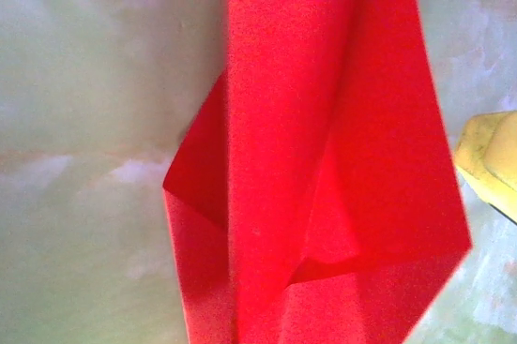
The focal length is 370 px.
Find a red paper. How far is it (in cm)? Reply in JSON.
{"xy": [319, 231], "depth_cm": 11.3}
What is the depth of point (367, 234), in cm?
10.4
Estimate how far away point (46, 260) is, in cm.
7.3
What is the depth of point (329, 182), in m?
0.112
